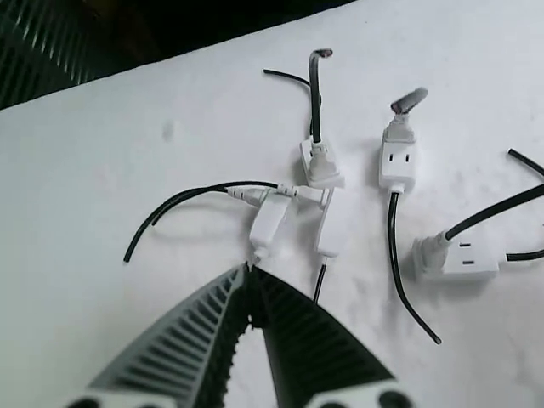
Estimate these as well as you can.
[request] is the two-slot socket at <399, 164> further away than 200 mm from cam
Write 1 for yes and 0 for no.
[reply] 1
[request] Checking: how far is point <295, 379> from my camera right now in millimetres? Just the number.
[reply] 83
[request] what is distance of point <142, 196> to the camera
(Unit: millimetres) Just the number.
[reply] 336
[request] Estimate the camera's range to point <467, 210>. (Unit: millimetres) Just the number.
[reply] 265
